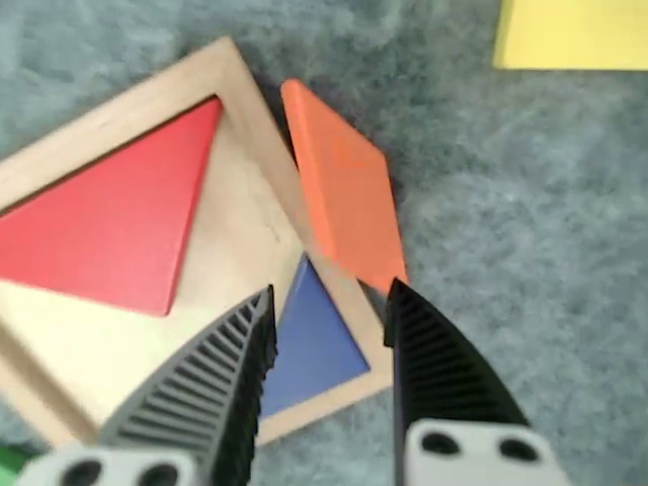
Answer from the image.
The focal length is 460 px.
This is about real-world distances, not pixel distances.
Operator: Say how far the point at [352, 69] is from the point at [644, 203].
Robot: 9.4 cm.
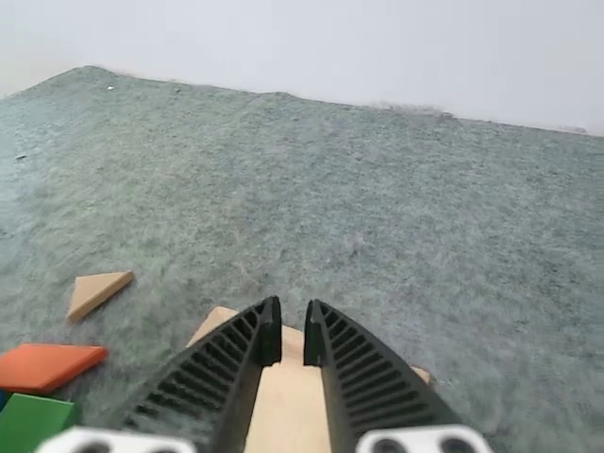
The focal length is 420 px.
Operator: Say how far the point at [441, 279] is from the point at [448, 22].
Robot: 29.4 cm.
